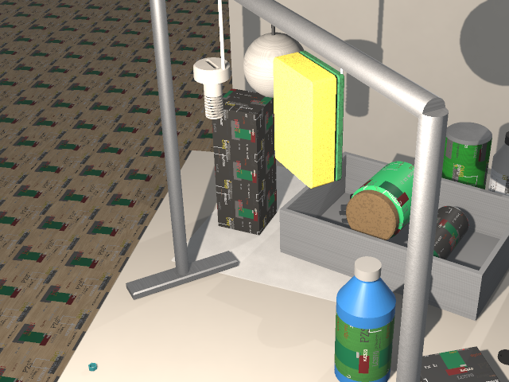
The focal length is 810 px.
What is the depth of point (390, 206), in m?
1.109
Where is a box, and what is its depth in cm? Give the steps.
Location: (245, 161)
Edge pixels: (242, 89), (246, 232)
Span in the image = sqrt((246 - 242)**2 + (232 - 89)**2) = 143 px
Physical span ~ 21.8 cm
Distance from the camera = focal length * physical span / span in the image = 810 * 21.8 / 143 = 123.5 cm
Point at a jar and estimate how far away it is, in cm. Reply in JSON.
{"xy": [382, 202], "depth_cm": 111.0}
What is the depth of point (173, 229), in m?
1.108
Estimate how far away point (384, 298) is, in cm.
91.3
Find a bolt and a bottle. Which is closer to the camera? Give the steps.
Bolt: at (212, 83), depth ~ 82.1 cm
Bottle: at (364, 325), depth ~ 91.3 cm
Depths: 82.1 < 91.3
Answer: bolt
